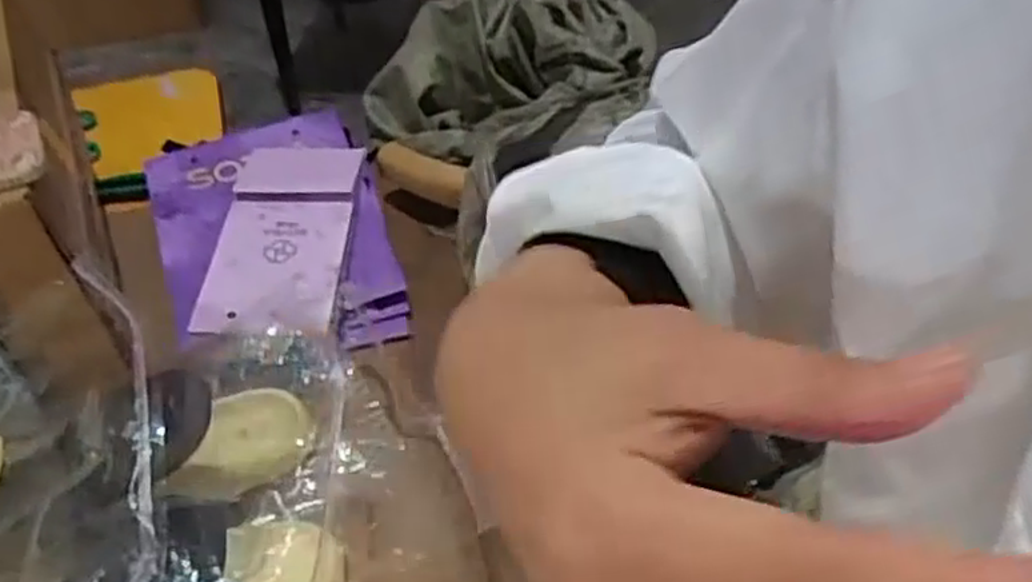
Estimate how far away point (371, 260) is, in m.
0.83
